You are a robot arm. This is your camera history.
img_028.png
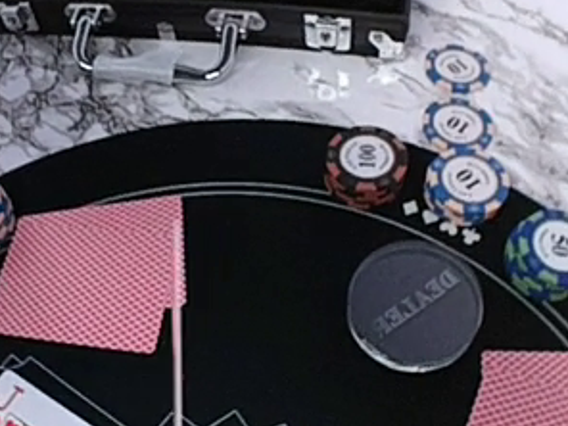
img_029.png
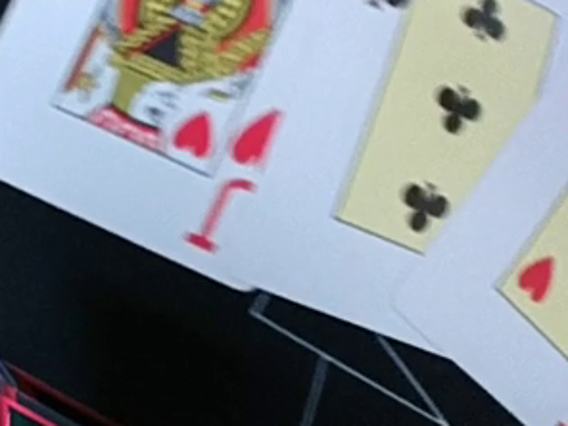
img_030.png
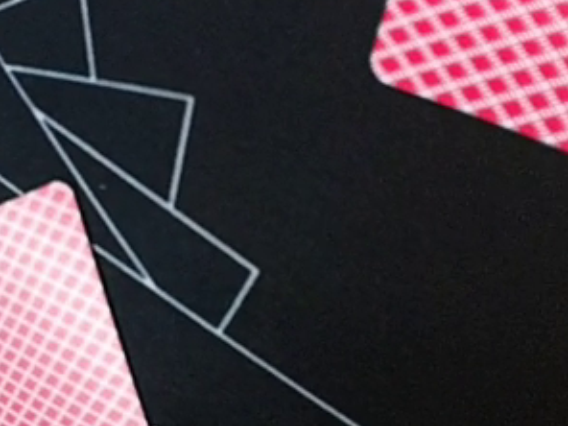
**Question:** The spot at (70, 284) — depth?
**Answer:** 10.4cm

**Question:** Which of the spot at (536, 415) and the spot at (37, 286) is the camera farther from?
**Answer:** the spot at (37, 286)

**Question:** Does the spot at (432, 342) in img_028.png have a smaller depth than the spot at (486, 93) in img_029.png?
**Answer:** no

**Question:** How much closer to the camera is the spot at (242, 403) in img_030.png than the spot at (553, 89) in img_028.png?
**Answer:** 27.4cm

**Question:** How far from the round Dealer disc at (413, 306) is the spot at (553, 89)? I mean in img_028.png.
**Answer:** 17.7cm

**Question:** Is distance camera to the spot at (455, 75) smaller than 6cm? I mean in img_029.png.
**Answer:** no

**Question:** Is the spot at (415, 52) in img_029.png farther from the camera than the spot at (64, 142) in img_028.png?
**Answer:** no

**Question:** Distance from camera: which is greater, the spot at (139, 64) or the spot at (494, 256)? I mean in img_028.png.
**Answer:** the spot at (139, 64)

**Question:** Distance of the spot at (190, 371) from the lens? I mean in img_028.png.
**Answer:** 27.7cm

